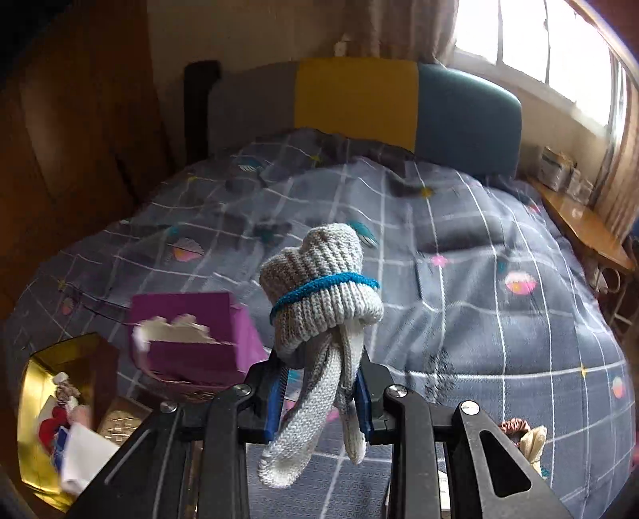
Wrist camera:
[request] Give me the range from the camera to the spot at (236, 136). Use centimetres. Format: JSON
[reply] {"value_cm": 74.2}
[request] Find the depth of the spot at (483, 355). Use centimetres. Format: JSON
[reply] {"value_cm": 26.1}
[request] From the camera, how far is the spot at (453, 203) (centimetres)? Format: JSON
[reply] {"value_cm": 43.8}
